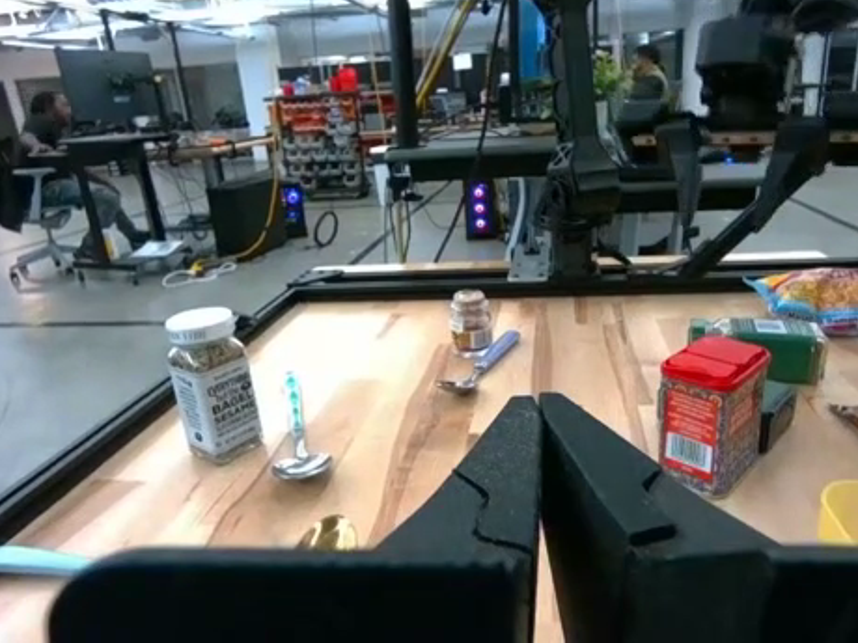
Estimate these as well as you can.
(1) Could you tell me how far apart the small spice jar at (206, 356) and the light-blue handle at (12, 560) really are? Give it in m. Answer in a sentence.
Solution: Going straight from the small spice jar at (206, 356) to the light-blue handle at (12, 560) covers 0.157 m.
(2) For the small spice jar at (206, 356), is its width over 0.034 m? Return a boolean.
Solution: True
(3) How long is the small spice jar at (206, 356), measured along its longest visible side? Give it in m. Answer in a sentence.
Solution: The longest measurement of the small spice jar at (206, 356) is around 0.114 m.
